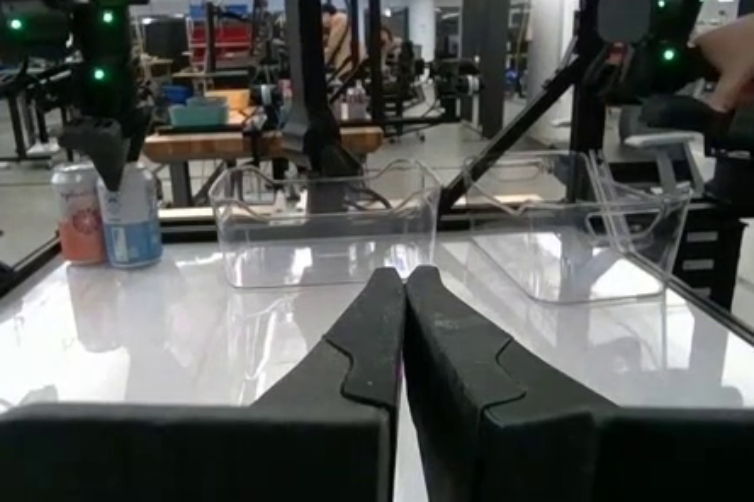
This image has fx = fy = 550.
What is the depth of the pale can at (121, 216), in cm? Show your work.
Real size: about 6.4 cm
Opposite edges: (102, 218), (156, 213)
Size in the image = sqrt((156 - 102)^2 + (218 - 213)^2) = 54 px
Distance from the camera = focal length * real size / size in the image = 550 * 6.4 / 54 = 65.2 cm
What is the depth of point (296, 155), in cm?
73.0
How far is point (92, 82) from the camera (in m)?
0.571
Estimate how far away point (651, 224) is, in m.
0.565
